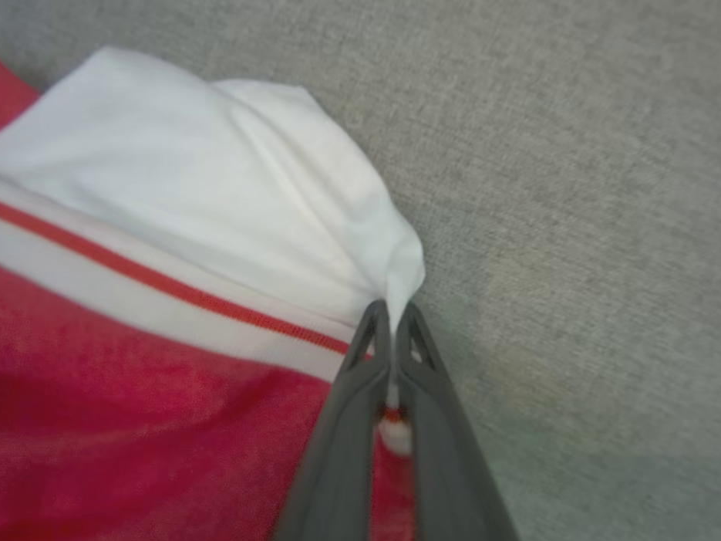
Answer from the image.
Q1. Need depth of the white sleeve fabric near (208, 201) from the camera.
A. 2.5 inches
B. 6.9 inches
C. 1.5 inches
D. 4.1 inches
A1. D. 4.1 inches

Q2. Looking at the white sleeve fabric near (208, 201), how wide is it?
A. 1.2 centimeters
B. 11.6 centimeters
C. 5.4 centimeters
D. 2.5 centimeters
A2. C. 5.4 centimeters

